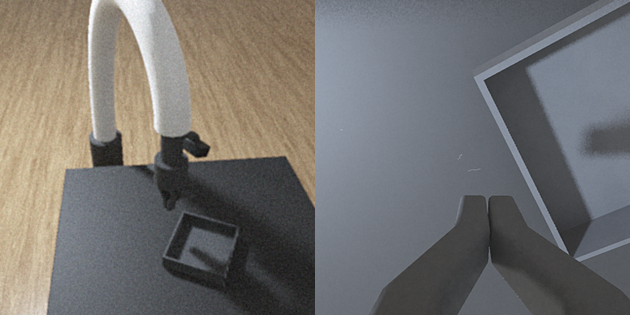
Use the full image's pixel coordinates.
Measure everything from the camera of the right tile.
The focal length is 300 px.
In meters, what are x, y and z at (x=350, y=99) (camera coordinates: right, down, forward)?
(-0.071, -0.034, 0.172)

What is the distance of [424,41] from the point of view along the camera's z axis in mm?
162

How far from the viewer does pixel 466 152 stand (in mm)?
188

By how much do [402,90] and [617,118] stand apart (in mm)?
126

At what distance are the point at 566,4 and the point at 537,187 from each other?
10.5 cm

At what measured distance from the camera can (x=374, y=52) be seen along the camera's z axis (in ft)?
0.535

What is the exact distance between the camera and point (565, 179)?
194mm

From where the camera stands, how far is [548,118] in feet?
0.585

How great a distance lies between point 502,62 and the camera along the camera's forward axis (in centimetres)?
14.0

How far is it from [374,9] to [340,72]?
39mm

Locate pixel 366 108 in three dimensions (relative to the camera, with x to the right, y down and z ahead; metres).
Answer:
(-0.063, -0.029, 0.175)

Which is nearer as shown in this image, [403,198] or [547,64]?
[547,64]

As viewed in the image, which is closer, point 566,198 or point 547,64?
point 547,64

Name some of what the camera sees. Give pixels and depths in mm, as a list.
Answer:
- tray (588, 122): 180 mm

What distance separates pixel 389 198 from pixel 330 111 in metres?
0.066

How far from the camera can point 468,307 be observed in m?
0.238

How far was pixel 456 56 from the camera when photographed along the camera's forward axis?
16.6 centimetres
